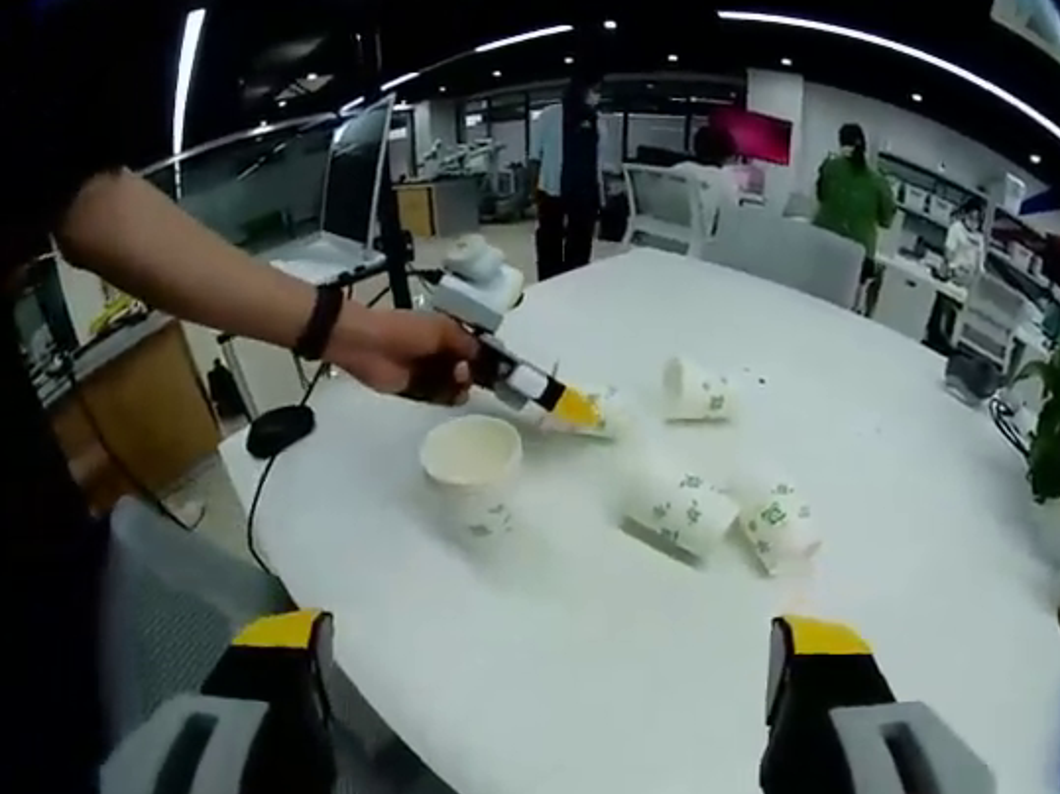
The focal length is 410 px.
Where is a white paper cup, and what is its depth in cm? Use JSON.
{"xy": [471, 454], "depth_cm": 29.2}
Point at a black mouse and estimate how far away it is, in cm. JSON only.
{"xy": [282, 425], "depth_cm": 43.6}
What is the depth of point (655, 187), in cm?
172.2
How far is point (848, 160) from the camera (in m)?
1.39
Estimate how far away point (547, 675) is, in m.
0.24
